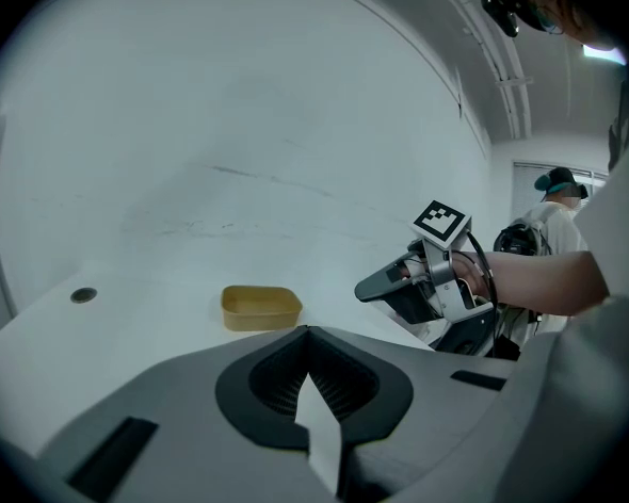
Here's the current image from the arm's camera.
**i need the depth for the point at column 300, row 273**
It's 19.5 in away.

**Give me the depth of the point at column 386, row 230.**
Its depth is about 24.7 in.

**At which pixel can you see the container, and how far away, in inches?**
column 260, row 306, 14.8 in

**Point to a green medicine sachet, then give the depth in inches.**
I can't find the green medicine sachet in this picture.

